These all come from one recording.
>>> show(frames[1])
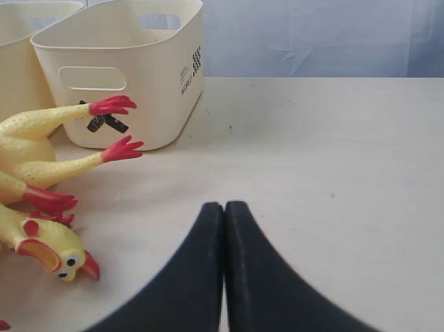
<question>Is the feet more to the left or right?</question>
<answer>left</answer>
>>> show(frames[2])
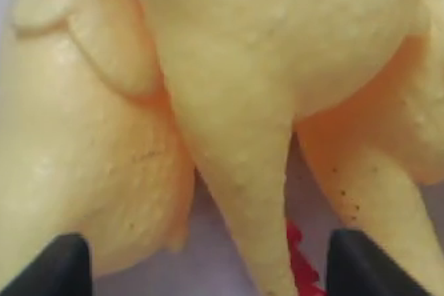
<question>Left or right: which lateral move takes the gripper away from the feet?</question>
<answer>left</answer>
